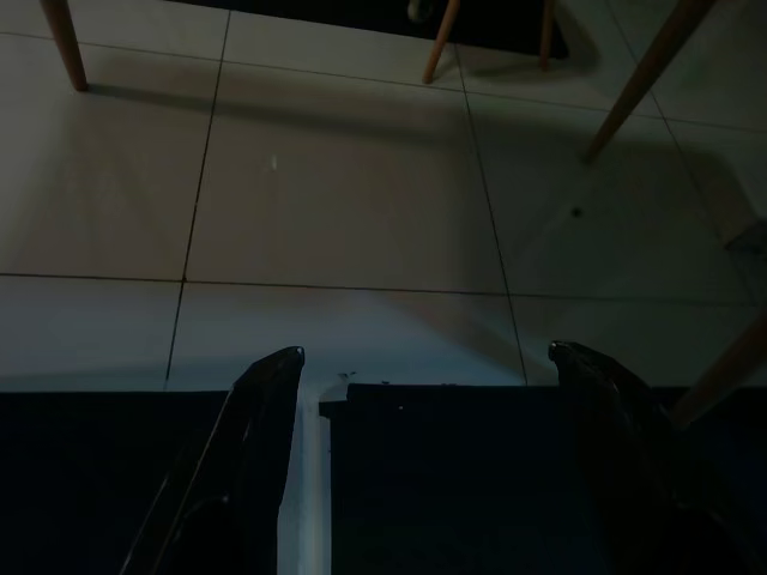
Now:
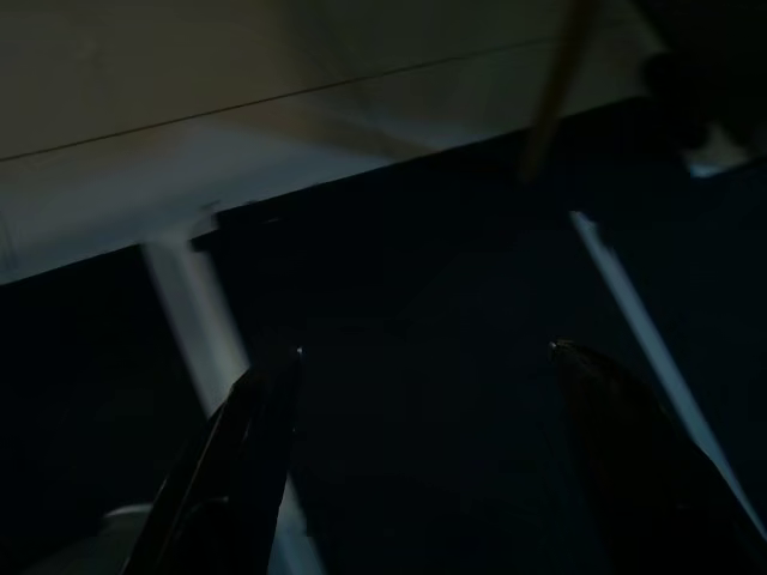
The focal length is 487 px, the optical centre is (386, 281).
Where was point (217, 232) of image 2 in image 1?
[345, 403]
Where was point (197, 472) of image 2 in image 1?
on the gripper
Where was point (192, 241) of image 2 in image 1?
[320, 404]
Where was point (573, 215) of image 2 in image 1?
hidden
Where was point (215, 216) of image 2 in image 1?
[349, 386]
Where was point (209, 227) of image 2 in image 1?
[342, 395]
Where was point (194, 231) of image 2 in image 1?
[326, 395]
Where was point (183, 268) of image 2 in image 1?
[306, 429]
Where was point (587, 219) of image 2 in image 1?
hidden
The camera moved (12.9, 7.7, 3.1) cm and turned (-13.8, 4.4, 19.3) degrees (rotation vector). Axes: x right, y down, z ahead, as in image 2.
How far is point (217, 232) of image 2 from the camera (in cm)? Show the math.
In image 1: (345, 403)
Lens distortion: small
Without the rotation = (345, 403) rotated by (13.8, -4.4, -19.3) degrees = (332, 298)
Parallax in x = 332 - 217 = 115 px
Pixels from centre = 332 - 386 = -54 px
Depth = (focal length * move right - pixels from centre * move ahead) / parallax = (487 * 12.9 - (-54) * 3.1) / 115 = (6282.3 - (-167.4)) / 115 = 6449.7 / 115 = 56.1 cm
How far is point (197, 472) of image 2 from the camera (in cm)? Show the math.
In image 1: it moves with the camera, so can't triangulate
Depth by eye ≈ 7.2 cm
